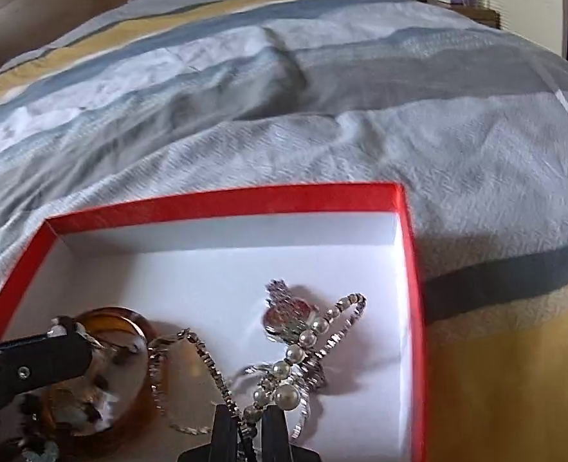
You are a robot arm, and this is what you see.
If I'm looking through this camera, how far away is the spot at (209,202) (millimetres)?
195 mm
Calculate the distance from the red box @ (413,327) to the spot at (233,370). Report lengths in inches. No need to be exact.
3 in
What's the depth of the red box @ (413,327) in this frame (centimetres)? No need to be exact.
13 cm
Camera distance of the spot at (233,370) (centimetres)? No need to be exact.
16 cm
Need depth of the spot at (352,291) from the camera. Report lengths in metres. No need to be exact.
0.18 m
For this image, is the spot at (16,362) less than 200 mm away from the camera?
yes
